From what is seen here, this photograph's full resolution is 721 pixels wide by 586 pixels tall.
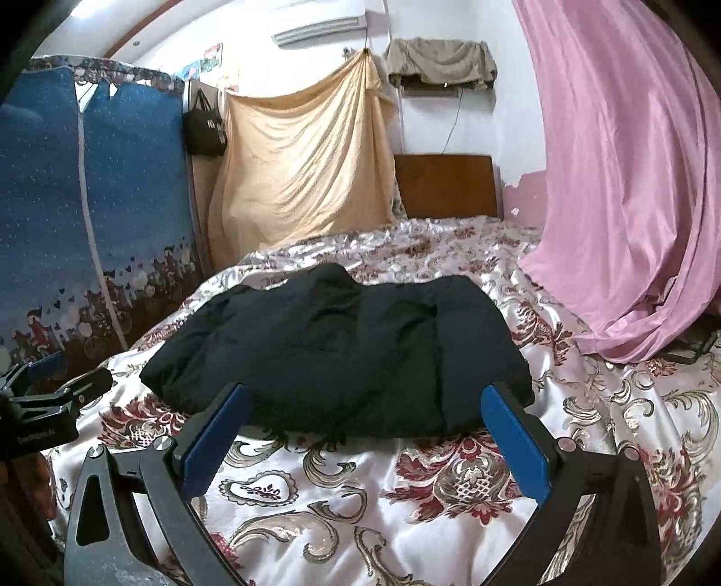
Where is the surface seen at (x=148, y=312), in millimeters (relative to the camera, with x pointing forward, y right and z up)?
(960, -944, -31)

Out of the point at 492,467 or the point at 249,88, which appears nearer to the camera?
the point at 492,467

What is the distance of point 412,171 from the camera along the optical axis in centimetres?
177.3

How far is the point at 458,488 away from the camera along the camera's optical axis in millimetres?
204

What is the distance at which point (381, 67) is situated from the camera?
152.4 cm

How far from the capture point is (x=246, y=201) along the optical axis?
1.453 meters

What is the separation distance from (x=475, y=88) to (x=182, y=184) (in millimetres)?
2072

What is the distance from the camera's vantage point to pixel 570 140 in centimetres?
60.2

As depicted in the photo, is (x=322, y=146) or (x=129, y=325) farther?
(x=322, y=146)

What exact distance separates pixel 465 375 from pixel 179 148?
66.59 inches

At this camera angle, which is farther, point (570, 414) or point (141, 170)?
point (141, 170)

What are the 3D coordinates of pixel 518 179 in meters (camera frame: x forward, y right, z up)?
(1.454, 1.018, 0.819)

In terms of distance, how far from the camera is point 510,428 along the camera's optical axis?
0.261ft

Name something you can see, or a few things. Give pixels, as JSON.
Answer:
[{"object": "pink draped curtain", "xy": [631, 203]}]

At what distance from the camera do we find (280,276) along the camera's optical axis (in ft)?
2.771

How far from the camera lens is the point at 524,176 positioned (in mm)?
1361

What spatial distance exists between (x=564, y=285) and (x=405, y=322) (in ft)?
1.790

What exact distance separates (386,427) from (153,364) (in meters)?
0.329
